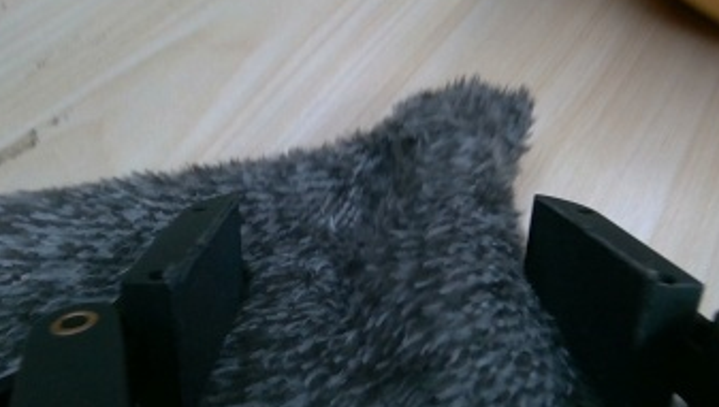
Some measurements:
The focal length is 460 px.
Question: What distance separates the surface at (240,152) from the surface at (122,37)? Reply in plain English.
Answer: Between the surface at (240,152) and the surface at (122,37), the distance is 2.5in.

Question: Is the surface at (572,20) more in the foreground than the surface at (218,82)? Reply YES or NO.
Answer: NO.

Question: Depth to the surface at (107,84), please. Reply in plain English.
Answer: From the lens, the surface at (107,84) is about 5.7in away.

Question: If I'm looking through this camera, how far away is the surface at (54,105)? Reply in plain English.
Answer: The distance between the lens and the surface at (54,105) is 5.5in.

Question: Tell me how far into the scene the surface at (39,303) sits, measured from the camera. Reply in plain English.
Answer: The surface at (39,303) has a depth from the camera of 3.4in.

